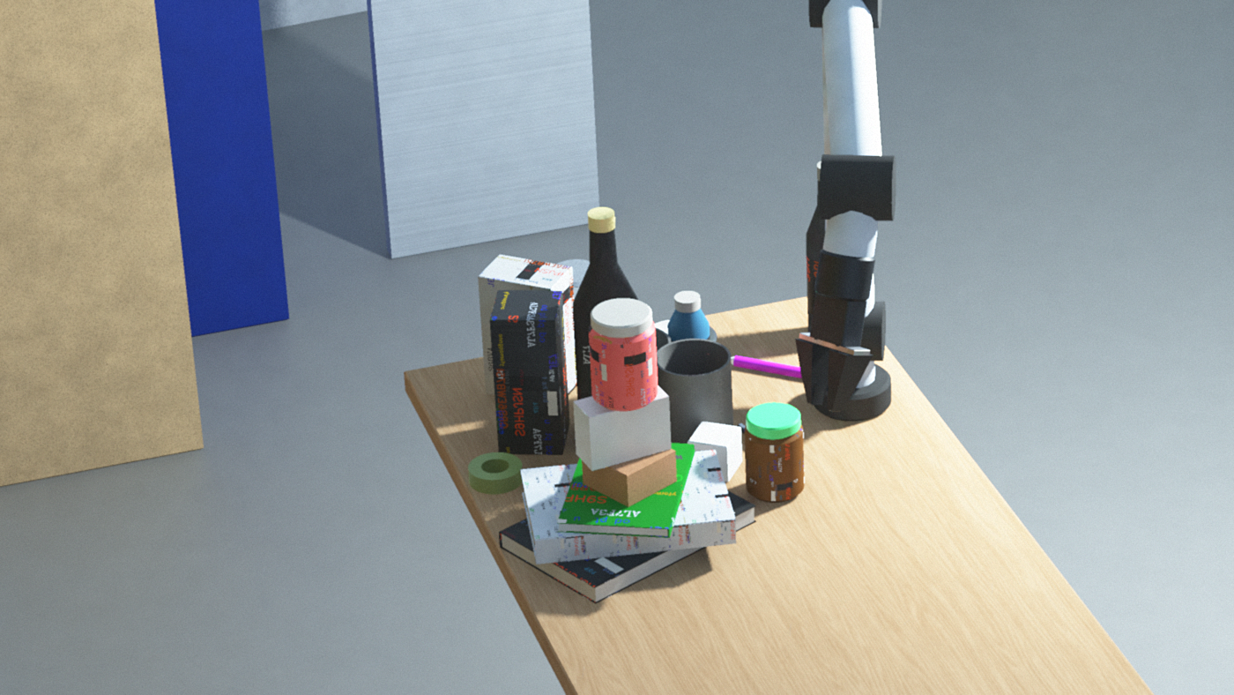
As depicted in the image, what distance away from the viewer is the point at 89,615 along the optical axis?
209.97 inches

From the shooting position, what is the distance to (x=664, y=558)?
4235 mm

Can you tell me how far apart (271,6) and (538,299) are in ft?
8.87

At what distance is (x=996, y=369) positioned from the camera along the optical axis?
582.0 centimetres

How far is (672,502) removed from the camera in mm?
4236

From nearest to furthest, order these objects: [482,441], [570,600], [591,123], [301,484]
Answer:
[570,600], [482,441], [301,484], [591,123]

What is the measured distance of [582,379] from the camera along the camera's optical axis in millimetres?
4410

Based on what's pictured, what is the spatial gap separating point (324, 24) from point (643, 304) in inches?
116.48

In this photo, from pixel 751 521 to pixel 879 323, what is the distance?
30.3 cm

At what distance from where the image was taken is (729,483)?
439.0cm

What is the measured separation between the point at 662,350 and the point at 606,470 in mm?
263

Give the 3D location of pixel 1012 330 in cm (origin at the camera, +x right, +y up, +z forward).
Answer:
(60.6, 2.6, 592.5)

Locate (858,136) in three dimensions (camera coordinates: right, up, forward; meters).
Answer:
(0.256, 0.224, 4.109)

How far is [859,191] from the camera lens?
4063mm

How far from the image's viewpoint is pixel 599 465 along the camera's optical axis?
422.3 cm

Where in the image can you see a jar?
[774, 452]

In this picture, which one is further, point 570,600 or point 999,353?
point 999,353

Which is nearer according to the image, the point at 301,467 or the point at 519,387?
the point at 519,387
